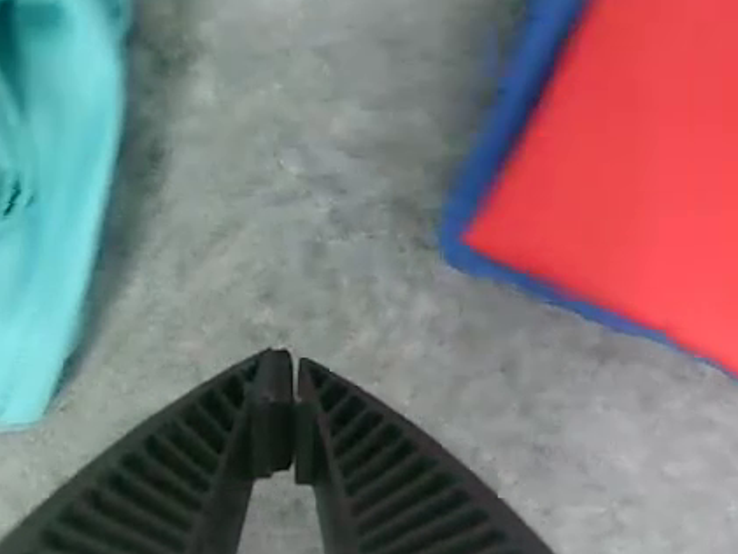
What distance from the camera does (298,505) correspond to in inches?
9.55

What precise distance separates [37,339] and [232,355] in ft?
0.176

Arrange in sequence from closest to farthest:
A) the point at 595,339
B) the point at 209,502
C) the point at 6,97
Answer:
1. the point at 209,502
2. the point at 6,97
3. the point at 595,339

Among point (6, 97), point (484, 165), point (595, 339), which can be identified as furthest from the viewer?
point (595, 339)

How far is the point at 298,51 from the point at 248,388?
11.9 centimetres

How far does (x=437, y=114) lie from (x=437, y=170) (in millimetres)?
16

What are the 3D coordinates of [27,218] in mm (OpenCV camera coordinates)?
(-85, -15, 193)

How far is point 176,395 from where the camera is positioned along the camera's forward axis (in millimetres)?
231

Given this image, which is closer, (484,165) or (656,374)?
(484,165)

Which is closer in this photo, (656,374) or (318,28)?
(318,28)

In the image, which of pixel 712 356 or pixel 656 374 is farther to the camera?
pixel 656 374

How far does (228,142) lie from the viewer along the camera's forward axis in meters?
0.217

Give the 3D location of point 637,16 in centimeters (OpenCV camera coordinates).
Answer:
(6.4, -6.3, 19.0)

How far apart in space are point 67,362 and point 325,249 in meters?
0.080

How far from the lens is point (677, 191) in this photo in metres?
0.196

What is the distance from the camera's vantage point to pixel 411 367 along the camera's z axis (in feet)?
0.780

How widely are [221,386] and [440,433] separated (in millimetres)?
132

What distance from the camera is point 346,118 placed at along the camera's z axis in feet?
0.719

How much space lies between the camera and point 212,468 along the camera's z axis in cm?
10.7

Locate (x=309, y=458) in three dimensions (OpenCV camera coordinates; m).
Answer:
(-0.009, 0.028, 0.122)

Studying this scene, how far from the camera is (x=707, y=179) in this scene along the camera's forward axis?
0.641 ft

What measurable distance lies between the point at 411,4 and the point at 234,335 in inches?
4.17

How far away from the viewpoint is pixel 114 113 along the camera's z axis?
18.6 centimetres
